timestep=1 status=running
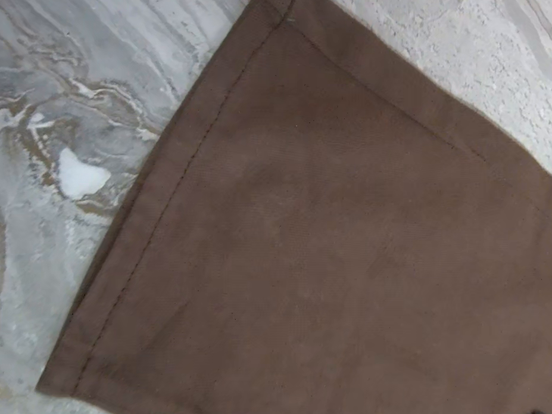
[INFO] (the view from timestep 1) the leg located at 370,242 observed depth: 9 inches
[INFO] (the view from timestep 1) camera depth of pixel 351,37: 9 inches
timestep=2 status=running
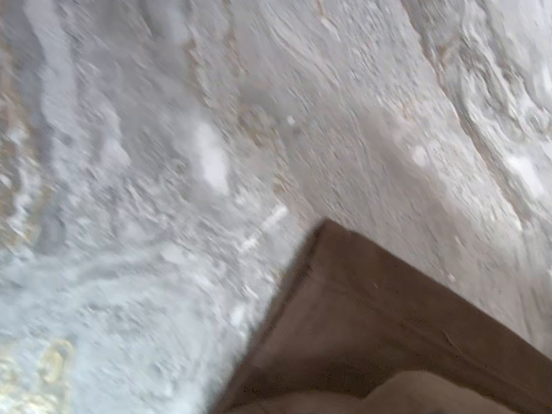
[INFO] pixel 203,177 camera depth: 8 inches
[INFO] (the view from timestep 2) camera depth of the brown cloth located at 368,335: 8 inches
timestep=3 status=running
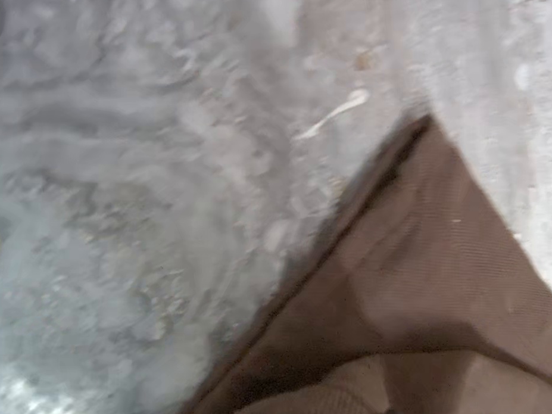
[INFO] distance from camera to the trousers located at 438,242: 6 inches
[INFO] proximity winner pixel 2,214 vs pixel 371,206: Pixel 2,214
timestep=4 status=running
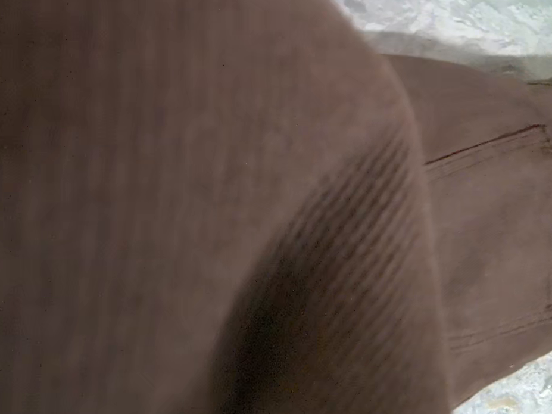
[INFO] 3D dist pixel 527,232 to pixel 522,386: 4 inches
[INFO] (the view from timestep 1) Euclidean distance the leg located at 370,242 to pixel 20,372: 7 inches
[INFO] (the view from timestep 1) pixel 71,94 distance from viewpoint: 8 inches
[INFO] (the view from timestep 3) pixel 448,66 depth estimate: 6 inches
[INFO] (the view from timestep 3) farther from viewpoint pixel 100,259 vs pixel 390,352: Pixel 390,352
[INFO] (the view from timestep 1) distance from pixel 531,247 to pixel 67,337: 10 inches
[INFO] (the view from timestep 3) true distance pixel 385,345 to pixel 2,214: 5 inches
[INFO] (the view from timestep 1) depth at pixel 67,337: 8 inches
